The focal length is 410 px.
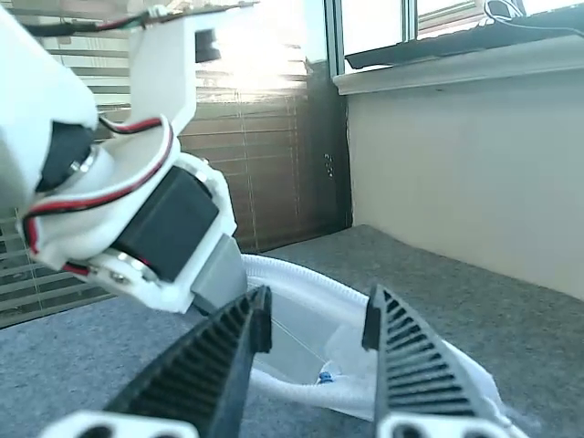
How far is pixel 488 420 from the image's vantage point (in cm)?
7.6

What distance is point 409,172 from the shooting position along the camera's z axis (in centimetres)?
64.9

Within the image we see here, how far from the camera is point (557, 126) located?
443mm

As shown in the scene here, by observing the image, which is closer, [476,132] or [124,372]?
[124,372]

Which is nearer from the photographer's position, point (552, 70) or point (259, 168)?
point (552, 70)

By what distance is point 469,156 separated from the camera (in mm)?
548

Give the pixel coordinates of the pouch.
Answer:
(301, 292)

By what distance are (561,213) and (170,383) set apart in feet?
1.622

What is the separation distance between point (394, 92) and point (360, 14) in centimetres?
19.6

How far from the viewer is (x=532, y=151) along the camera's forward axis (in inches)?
18.69

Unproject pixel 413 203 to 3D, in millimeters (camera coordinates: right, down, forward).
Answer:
(177, -26, 657)

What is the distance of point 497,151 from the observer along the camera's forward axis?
51.1 centimetres

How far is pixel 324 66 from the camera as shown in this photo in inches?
27.83

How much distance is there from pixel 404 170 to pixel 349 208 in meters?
0.160

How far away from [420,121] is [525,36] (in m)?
0.204

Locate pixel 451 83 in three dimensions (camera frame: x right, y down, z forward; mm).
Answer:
(193, -178, 539)

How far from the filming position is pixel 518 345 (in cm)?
38.5

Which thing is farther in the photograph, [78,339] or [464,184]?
[464,184]
